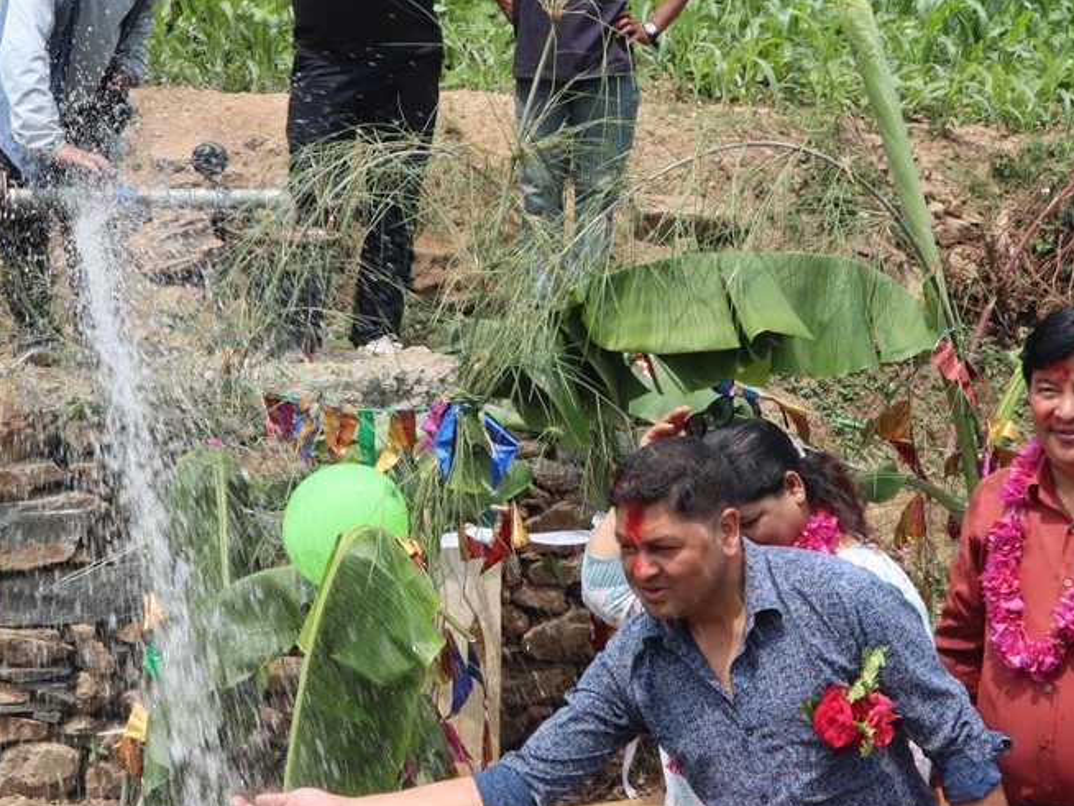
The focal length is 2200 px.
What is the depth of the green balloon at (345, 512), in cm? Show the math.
Endpoints: (284, 546), (399, 490)
True span ≈ 27.4 cm
Span in the image = √((399 - 284)² + (546 - 490)²) = 128 px
Depth = focal length × true span / span in the image = 2200 × 27.4 / 128 = 470.9 cm
